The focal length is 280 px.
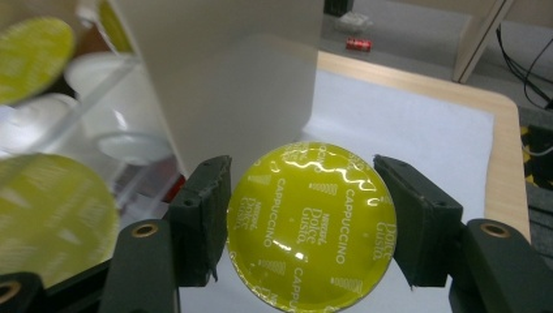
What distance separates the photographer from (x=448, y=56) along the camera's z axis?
1.51 m

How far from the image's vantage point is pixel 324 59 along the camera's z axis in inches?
15.80

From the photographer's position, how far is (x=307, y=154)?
0.275 feet

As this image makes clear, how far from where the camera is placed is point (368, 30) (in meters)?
1.70

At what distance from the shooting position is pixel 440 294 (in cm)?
19.8

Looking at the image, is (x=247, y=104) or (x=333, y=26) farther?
(x=333, y=26)

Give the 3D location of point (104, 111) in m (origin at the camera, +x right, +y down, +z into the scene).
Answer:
(-0.069, -0.018, 0.114)

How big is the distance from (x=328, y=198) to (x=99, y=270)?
58 millimetres

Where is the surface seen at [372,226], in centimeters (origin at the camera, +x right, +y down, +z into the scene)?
(2.6, 1.9, 7.7)

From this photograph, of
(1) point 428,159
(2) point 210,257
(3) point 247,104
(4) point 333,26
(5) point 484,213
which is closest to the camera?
(2) point 210,257

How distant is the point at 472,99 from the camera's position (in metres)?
0.35

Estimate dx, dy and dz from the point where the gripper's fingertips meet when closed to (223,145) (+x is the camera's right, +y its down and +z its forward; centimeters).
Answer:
(-3.8, -1.3, 4.8)

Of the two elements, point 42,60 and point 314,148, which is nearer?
point 314,148

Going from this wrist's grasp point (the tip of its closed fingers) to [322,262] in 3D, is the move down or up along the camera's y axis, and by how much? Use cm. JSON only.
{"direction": "down", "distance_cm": 2.2}

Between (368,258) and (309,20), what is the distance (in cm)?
17.8

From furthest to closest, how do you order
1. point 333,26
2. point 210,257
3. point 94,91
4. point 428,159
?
1. point 333,26
2. point 428,159
3. point 94,91
4. point 210,257

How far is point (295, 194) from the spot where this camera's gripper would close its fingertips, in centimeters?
3.2

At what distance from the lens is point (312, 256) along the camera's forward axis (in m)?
0.08

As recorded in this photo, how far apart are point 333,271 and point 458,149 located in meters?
0.27

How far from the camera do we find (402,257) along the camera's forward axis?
0.264ft

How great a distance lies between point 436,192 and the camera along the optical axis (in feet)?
0.24

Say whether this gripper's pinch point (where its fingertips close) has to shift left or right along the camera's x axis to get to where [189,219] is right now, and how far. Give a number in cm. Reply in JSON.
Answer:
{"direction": "left", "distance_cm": 3.0}

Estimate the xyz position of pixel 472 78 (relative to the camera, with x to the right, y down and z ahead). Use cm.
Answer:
(100.5, -39.5, 143.8)

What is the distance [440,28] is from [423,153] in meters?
1.85

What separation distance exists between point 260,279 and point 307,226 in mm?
19

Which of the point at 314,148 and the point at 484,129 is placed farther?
the point at 484,129

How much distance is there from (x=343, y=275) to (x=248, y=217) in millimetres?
30
